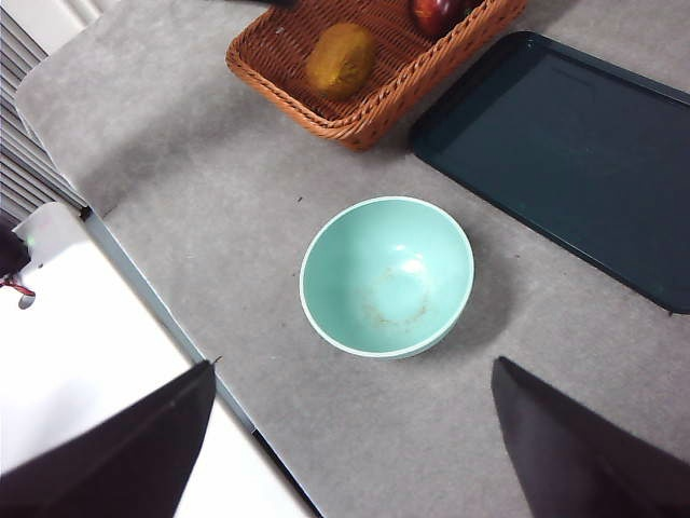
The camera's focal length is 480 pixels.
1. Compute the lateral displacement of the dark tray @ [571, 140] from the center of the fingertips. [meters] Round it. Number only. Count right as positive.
0.18
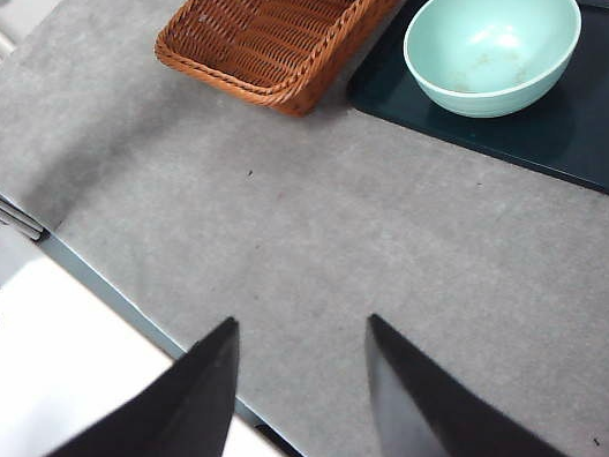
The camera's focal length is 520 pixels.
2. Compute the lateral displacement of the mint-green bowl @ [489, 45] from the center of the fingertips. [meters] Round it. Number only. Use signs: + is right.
0.15
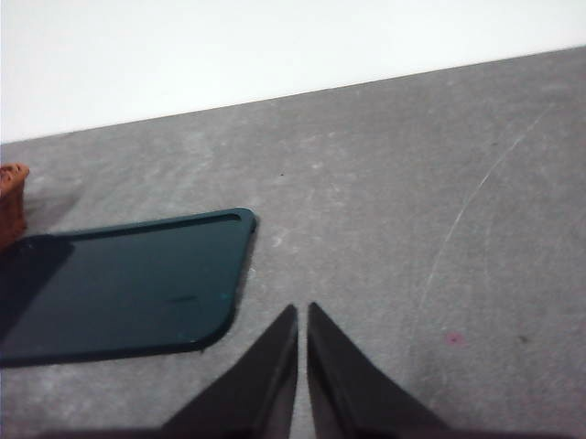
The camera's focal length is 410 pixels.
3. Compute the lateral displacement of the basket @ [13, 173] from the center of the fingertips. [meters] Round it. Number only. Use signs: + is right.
-0.31
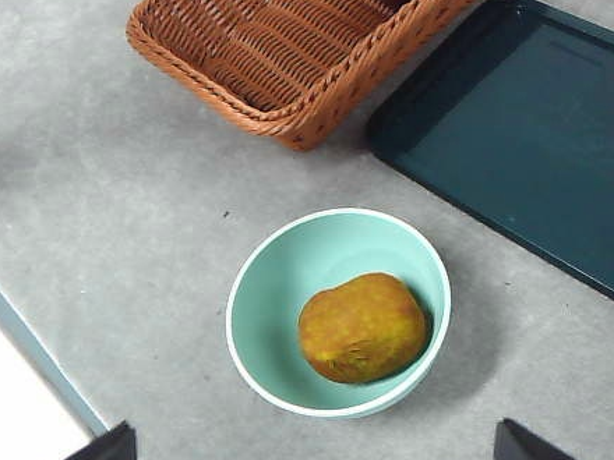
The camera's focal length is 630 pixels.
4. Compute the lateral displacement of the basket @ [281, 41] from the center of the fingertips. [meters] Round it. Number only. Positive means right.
-0.03
